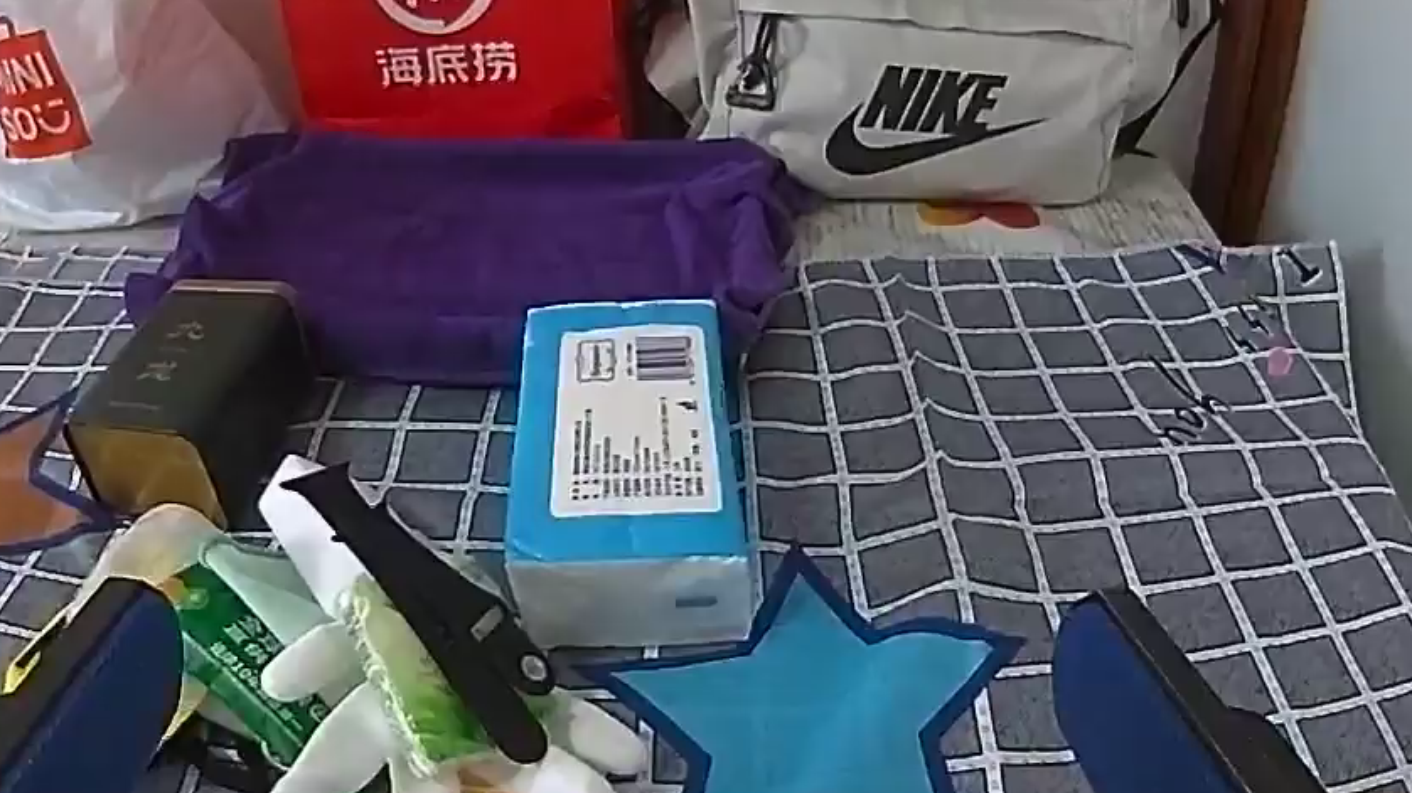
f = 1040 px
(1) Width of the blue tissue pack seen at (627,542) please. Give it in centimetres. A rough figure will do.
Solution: 9 centimetres
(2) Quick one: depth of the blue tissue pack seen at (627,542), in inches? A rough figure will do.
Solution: 15 inches
